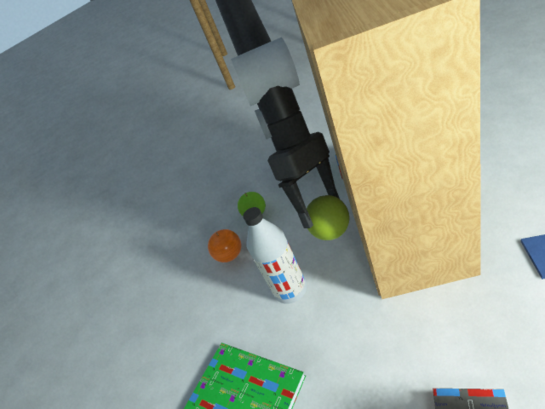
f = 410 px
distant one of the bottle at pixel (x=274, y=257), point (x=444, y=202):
bottle at pixel (x=274, y=257)
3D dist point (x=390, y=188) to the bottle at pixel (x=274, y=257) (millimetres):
234
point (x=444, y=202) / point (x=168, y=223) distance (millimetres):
725
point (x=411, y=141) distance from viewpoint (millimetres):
504
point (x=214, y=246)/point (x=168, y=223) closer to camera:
point (x=214, y=246)
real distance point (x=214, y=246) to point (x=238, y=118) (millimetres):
634
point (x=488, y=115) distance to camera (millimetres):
970
